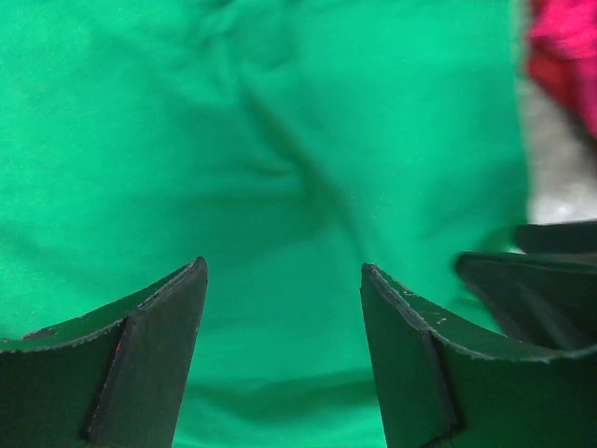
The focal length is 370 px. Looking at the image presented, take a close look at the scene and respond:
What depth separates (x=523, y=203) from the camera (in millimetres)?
299

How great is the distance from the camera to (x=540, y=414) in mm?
45

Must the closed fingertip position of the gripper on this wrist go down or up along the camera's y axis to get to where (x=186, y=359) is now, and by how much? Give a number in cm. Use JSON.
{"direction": "down", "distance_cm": 2.8}

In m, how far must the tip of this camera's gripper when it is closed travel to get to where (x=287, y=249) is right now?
0.065

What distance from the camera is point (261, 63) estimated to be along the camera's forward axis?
193 millimetres

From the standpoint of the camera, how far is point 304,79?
0.204m

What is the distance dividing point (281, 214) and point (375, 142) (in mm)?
77

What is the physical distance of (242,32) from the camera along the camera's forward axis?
0.610 feet

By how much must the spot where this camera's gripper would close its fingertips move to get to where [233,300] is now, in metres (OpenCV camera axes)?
(-0.030, 0.024, 0.055)

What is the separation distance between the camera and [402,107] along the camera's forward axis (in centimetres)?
23.5

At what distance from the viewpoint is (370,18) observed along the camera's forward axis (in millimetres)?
216

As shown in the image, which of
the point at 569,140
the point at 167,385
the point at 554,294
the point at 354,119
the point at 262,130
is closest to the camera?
the point at 167,385

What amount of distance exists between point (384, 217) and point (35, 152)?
0.192 meters

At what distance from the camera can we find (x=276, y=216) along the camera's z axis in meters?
0.209

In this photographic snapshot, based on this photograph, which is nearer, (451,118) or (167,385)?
(167,385)

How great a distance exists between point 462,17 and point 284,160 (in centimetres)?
16.1

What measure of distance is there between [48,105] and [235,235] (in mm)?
103

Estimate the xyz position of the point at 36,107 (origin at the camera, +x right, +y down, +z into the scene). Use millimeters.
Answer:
(-111, -51, 154)

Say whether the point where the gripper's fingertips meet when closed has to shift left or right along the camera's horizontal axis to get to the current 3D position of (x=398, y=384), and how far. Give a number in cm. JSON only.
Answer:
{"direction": "right", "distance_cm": 3.3}

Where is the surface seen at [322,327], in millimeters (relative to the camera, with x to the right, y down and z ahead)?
(16, 64, 232)

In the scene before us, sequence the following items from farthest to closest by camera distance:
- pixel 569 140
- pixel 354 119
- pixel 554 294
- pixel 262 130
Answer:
1. pixel 569 140
2. pixel 354 119
3. pixel 262 130
4. pixel 554 294

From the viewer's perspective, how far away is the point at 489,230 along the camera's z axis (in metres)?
0.286

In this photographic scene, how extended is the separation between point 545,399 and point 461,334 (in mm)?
34

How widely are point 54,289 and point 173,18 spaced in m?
0.138

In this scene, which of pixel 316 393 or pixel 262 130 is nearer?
pixel 262 130

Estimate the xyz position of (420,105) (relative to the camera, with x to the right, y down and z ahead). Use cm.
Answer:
(8.2, -8.0, 24.1)
